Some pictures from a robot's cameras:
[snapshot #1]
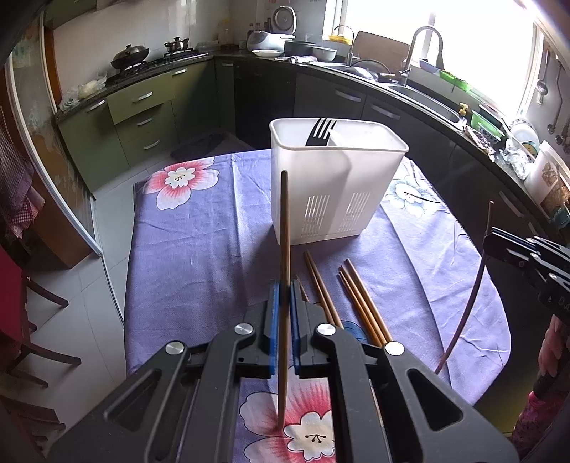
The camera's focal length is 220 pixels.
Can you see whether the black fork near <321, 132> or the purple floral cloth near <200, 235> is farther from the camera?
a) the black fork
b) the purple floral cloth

b) the purple floral cloth

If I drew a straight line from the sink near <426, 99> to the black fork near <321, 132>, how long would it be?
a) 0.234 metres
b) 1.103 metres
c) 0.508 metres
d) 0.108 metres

b) 1.103 metres

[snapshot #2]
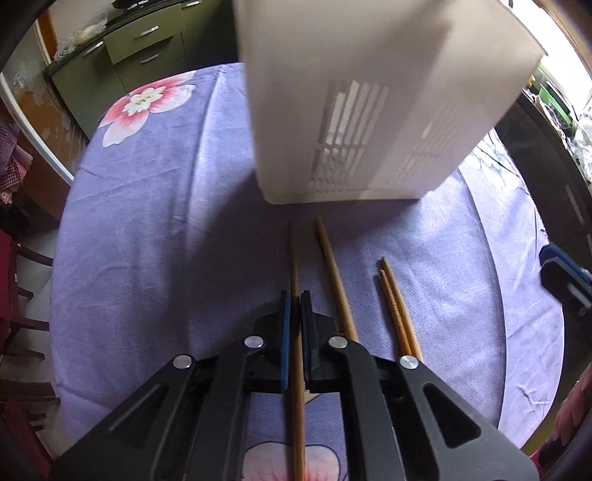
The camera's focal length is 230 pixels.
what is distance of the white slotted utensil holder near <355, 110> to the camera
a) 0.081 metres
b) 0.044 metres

a) 0.081 metres

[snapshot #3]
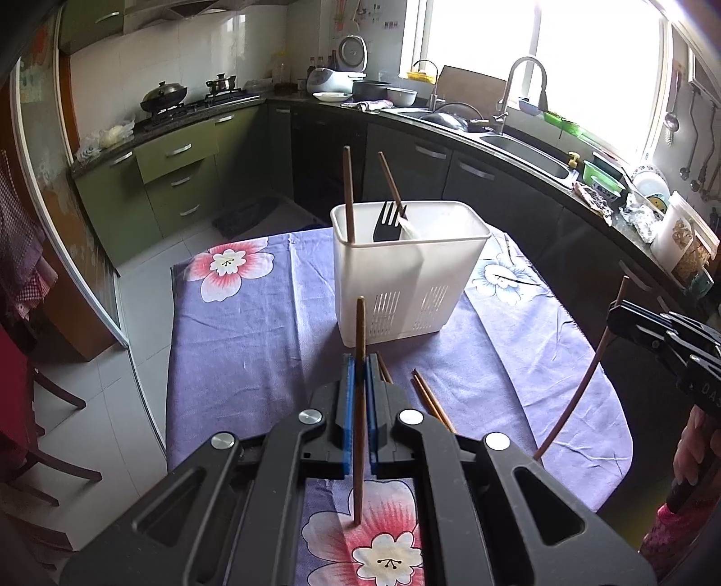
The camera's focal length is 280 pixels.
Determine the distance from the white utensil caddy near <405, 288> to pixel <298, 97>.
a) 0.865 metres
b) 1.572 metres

b) 1.572 metres

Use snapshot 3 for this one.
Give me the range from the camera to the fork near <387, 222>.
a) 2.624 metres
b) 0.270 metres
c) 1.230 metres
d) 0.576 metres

b) 0.270 metres

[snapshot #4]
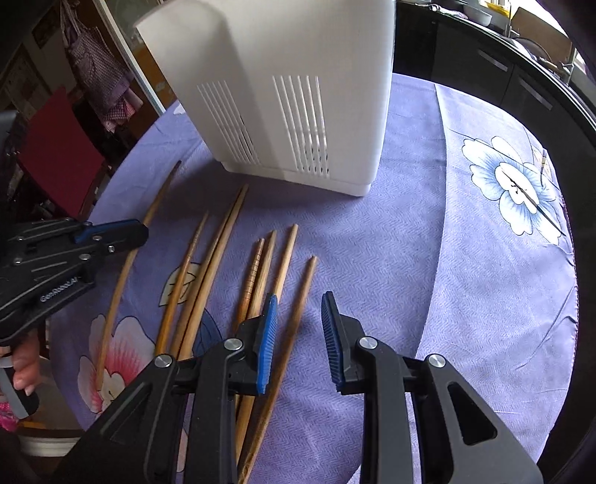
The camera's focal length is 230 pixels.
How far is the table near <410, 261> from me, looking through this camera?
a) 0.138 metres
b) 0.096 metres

a) 0.138 metres

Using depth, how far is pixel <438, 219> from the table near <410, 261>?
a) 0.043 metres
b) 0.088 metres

a) 0.043 metres

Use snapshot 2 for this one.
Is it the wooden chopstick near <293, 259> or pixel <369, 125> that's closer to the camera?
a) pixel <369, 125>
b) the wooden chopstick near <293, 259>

a) pixel <369, 125>

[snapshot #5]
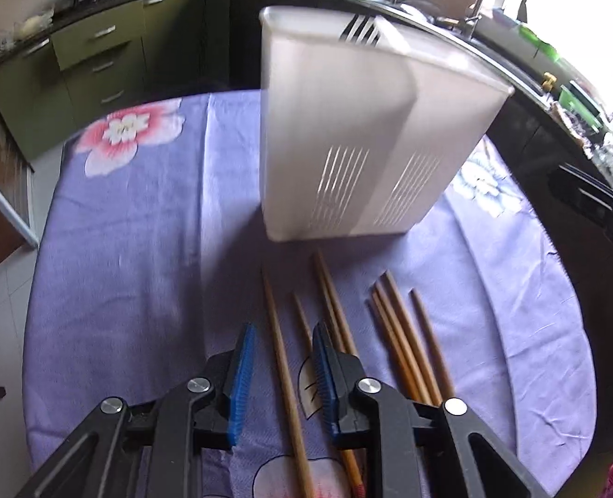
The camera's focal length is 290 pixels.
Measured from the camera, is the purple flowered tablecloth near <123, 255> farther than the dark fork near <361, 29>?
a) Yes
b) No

a) Yes

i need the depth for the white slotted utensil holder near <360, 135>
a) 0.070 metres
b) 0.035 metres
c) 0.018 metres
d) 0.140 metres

d) 0.140 metres

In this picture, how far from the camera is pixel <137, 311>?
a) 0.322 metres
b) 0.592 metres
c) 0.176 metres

c) 0.176 metres

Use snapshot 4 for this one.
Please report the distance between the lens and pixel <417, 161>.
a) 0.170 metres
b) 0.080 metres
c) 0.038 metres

a) 0.170 metres

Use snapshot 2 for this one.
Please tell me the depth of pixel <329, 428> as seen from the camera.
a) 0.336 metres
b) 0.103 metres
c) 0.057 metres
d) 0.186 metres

b) 0.103 metres

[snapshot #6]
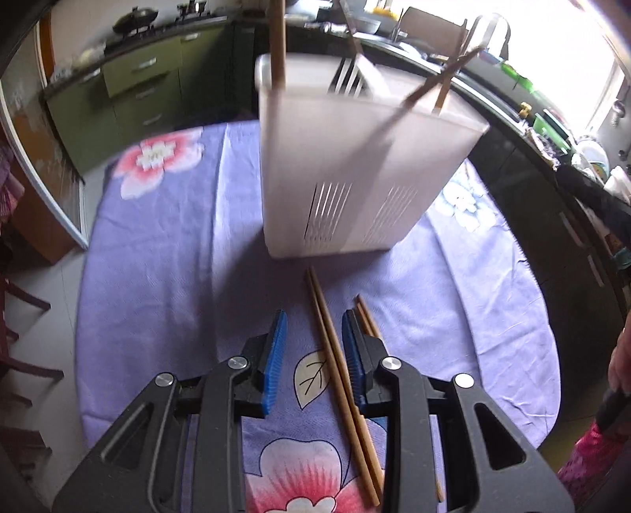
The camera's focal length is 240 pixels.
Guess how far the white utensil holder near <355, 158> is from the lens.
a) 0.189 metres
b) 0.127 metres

b) 0.127 metres

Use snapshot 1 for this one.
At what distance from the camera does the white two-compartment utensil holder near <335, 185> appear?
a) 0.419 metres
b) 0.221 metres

b) 0.221 metres

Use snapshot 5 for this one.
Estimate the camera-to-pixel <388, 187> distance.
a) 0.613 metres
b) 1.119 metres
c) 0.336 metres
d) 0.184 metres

d) 0.184 metres

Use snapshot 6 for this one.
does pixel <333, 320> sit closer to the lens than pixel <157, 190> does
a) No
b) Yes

b) Yes

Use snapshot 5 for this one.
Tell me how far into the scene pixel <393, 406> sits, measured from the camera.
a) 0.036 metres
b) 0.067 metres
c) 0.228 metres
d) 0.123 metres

b) 0.067 metres

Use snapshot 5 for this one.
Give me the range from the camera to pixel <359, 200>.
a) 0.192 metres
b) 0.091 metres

a) 0.192 metres

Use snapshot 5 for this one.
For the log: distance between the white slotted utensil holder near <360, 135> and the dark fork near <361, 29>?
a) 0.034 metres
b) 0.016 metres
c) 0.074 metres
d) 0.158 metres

c) 0.074 metres

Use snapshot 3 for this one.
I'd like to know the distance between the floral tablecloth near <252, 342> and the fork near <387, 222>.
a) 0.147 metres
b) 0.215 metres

b) 0.215 metres

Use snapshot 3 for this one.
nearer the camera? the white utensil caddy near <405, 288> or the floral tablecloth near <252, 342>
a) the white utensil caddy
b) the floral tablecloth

a) the white utensil caddy

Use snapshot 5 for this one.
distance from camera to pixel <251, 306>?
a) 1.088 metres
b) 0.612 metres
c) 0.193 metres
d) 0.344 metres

c) 0.193 metres

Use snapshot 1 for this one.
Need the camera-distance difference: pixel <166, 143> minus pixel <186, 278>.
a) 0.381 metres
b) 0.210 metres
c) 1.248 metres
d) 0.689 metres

c) 1.248 metres

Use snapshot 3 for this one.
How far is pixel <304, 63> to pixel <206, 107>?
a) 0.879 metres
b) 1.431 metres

a) 0.879 metres

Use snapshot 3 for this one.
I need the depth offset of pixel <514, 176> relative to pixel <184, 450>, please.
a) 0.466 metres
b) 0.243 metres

a) 0.466 metres

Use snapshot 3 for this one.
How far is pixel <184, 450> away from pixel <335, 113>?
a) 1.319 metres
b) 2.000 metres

a) 1.319 metres

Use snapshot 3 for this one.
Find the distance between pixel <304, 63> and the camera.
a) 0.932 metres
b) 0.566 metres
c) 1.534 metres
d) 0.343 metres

c) 1.534 metres

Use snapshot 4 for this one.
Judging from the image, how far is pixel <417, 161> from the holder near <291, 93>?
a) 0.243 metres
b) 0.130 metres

b) 0.130 metres

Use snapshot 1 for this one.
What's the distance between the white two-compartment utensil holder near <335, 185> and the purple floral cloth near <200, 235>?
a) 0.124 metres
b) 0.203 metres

b) 0.203 metres

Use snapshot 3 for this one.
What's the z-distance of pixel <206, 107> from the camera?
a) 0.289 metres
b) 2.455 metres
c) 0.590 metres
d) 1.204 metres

d) 1.204 metres

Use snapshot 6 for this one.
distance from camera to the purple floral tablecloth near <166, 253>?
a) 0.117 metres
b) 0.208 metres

b) 0.208 metres

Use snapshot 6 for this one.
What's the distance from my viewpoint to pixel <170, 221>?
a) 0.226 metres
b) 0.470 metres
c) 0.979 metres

a) 0.226 metres

